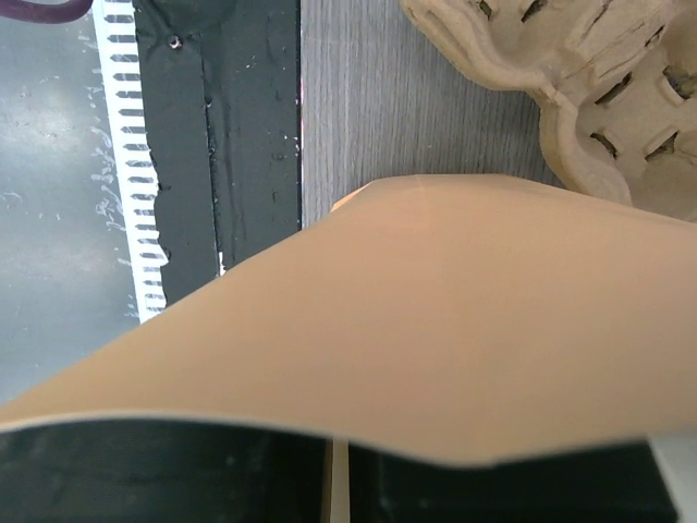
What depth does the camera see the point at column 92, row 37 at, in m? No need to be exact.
about 0.26 m
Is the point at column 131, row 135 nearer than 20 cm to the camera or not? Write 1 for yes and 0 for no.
0
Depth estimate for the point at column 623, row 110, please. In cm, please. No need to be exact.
about 23 cm
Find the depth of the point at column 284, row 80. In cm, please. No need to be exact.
about 27 cm
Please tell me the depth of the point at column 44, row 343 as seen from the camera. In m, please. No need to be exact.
about 0.34 m
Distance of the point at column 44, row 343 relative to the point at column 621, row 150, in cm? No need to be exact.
about 44 cm
